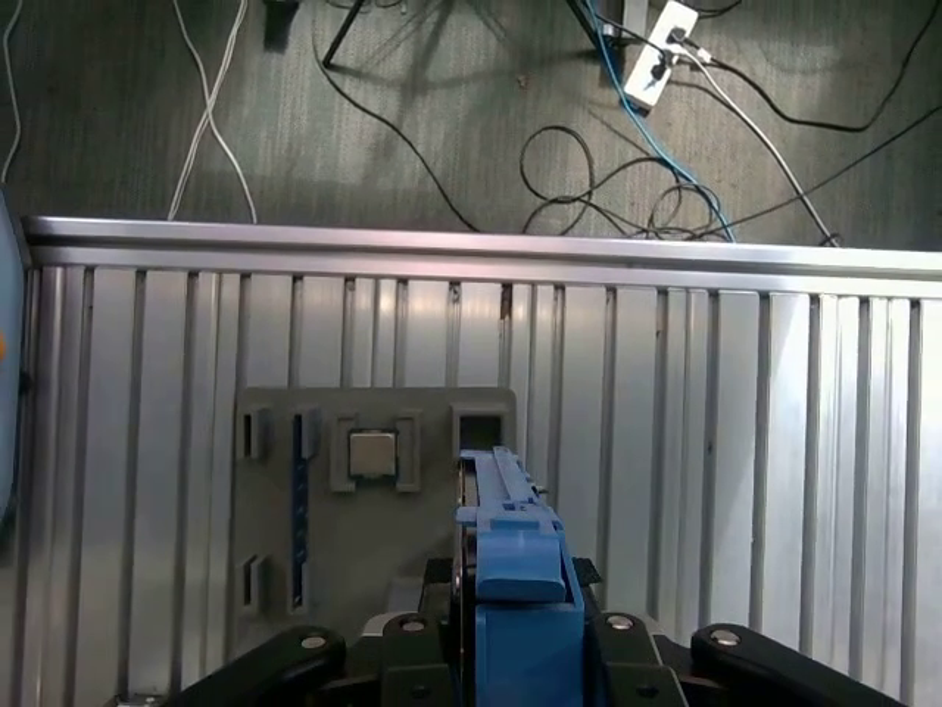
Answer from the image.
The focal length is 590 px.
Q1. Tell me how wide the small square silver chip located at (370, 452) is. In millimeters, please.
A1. 34mm.

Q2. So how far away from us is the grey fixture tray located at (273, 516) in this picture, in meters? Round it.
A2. 0.43m.

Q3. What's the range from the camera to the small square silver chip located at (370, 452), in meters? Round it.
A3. 0.42m.

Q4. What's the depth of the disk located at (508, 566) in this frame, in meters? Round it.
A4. 0.12m.

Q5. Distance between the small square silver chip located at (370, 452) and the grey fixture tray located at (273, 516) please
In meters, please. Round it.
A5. 0.09m.

